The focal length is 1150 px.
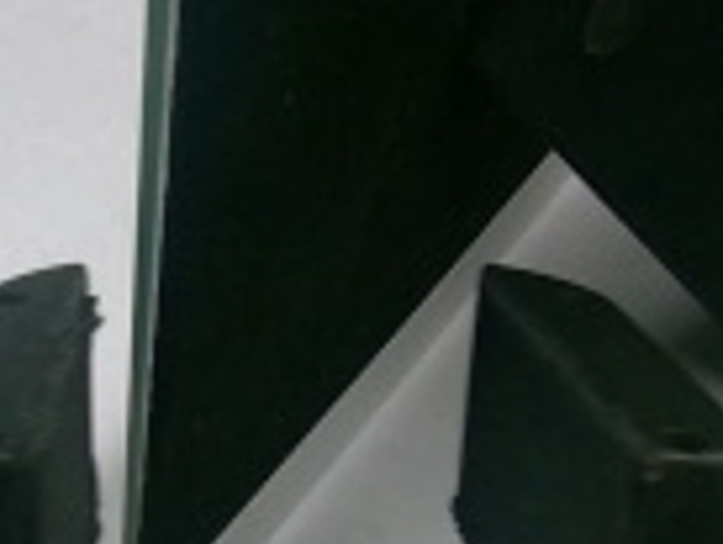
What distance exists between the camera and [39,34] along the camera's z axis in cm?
27.7

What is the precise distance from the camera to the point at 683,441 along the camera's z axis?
85 millimetres

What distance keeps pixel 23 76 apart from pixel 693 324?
6.14 inches

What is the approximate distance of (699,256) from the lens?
17.4 centimetres

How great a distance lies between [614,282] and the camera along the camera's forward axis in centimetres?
22.1

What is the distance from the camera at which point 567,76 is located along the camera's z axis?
151 millimetres

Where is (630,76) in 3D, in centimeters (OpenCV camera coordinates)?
(3.3, -2.4, 15.6)

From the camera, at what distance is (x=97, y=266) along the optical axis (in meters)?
0.222

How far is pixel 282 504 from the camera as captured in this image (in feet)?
0.598

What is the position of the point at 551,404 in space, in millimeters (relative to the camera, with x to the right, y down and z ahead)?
(15, 11, 96)

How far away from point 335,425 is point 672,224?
62 mm

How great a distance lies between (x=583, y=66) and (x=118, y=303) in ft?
0.334

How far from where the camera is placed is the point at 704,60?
16.1 centimetres

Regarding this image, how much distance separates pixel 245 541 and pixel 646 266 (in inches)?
3.75

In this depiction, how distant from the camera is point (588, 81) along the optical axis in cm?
15.3

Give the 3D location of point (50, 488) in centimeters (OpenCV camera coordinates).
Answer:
(-2.4, 1.6, 8.4)
